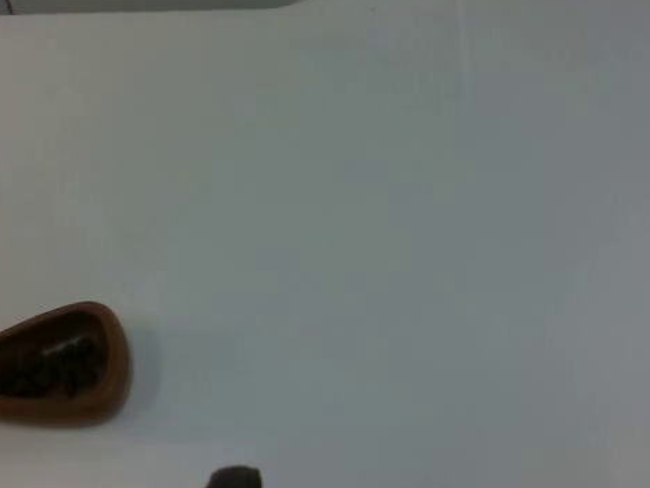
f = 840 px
Question: Where along the depth axis is point (x=508, y=429), counting from the camera? Use cm.
Answer: Around 44.0 centimetres

Question: What distance is point (x=636, y=190) from the camera at? Use cm.
Answer: Around 56.1 centimetres

Question: I'd like the distance from the camera to point (x=60, y=192). Use cm.
Answer: Around 58.3 centimetres

Question: Which is farther from the spot the photo was taken from, point (x=298, y=105) or point (x=429, y=414)?
Answer: Point (x=298, y=105)

Question: how about point (x=620, y=108), is it farther than 100 centimetres from the camera
Return a boolean.
Answer: False

Question: Where along the depth axis is point (x=617, y=104), counting from the camera? Use cm.
Answer: Around 62.3 centimetres

